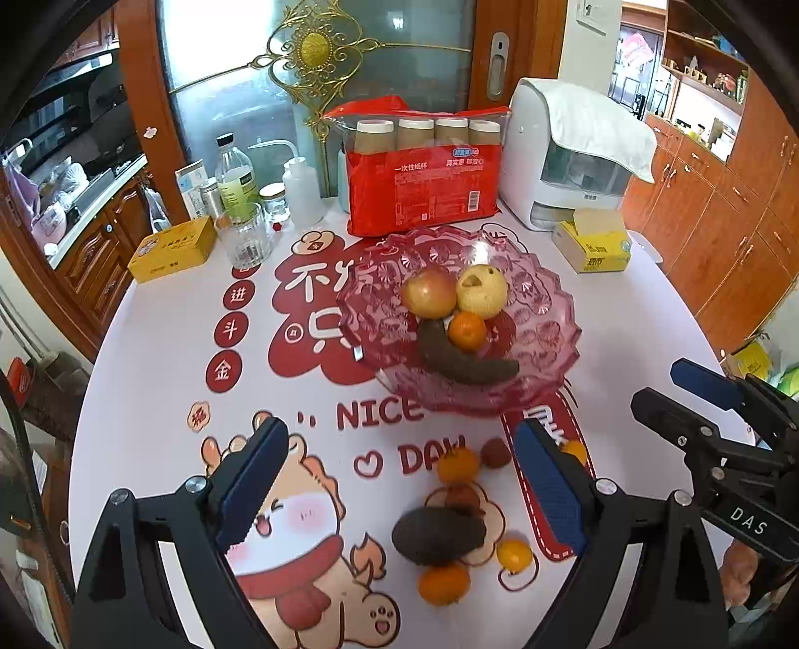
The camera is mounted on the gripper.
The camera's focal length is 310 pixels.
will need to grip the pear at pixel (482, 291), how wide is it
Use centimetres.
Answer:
7 cm
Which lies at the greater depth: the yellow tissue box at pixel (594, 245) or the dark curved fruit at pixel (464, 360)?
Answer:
the yellow tissue box
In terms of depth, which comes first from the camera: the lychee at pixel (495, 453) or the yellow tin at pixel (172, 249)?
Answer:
the lychee
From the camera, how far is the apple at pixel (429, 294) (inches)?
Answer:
13 in
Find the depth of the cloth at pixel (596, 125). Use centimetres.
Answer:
33 cm
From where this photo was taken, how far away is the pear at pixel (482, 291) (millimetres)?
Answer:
348 mm
